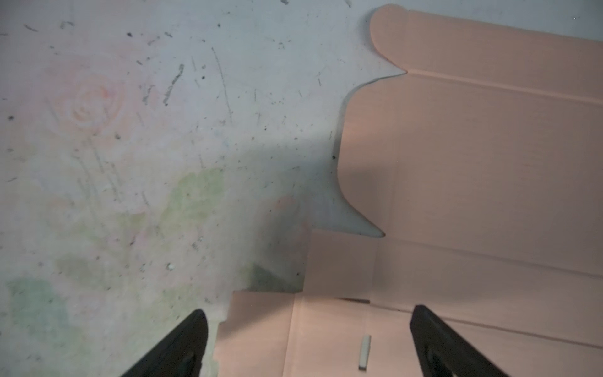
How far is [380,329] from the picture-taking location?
5.19 inches

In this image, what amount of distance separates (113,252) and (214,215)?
0.225 ft

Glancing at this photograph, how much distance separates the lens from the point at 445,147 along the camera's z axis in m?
0.137

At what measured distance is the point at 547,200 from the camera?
0.443 ft

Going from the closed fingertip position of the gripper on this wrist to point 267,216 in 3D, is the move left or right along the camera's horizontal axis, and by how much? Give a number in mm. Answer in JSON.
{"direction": "left", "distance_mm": 24}

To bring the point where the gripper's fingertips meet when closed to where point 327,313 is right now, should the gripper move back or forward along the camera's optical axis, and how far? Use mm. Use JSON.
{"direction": "forward", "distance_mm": 38}

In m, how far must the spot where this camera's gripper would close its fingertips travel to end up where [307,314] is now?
0.042

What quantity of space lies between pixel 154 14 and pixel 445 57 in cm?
19.9

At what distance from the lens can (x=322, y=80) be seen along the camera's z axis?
0.142 meters

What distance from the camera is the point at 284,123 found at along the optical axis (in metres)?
0.141

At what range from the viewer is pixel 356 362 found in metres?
0.131

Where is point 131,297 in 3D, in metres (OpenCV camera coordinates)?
(-0.112, 0.059, 0.135)

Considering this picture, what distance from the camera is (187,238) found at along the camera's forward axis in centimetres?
13.7

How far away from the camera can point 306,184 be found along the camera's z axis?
138mm

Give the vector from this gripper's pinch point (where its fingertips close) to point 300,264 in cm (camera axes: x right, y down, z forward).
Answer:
(-0.3, -1.0, 4.1)

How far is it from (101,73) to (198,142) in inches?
3.17

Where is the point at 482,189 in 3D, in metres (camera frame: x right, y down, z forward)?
(0.112, -0.005, 0.136)

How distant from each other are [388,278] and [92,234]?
0.192m

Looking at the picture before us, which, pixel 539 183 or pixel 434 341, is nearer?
pixel 434 341

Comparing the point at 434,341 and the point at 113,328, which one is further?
the point at 113,328

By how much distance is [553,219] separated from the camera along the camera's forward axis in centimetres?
13.4

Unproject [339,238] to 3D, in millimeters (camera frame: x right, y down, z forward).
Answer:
(21, 25, 136)

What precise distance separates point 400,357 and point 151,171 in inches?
7.60

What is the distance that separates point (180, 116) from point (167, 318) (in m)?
0.122

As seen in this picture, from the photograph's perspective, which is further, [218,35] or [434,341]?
[218,35]
